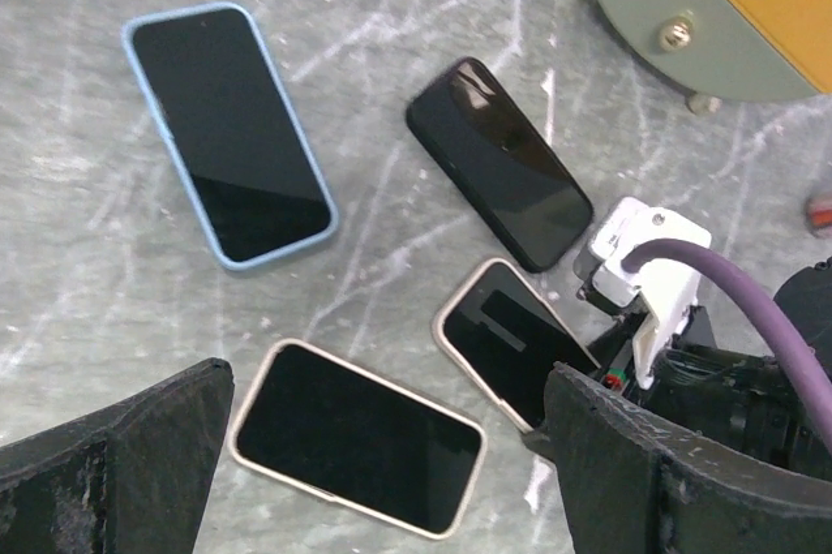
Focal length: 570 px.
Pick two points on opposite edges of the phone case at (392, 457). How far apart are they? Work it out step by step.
Actual size ≈ 15.2 cm
Edges: (248, 392), (471, 493)
Apparent size = √((471 − 248)² + (493 − 392)²) = 245 px
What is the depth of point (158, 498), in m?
0.11
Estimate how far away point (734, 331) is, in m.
0.47
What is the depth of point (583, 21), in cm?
44.9
